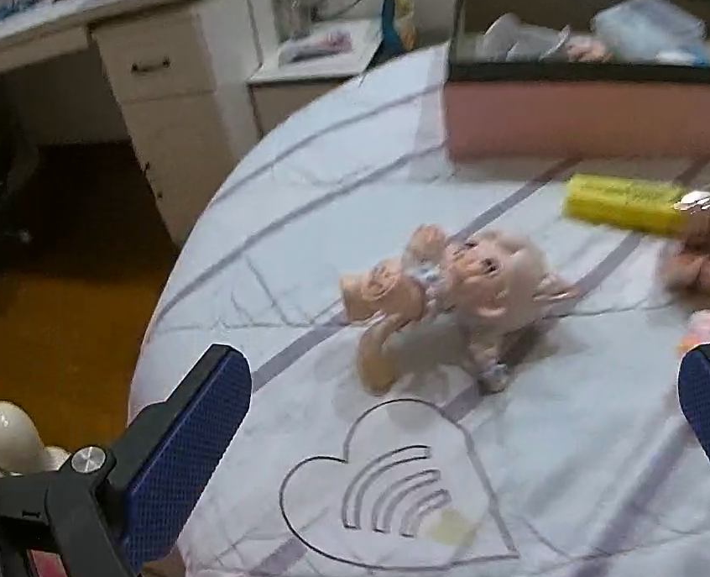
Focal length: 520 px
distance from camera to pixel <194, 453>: 93 mm.
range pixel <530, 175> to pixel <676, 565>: 203 mm.
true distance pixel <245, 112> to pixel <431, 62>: 903 mm.
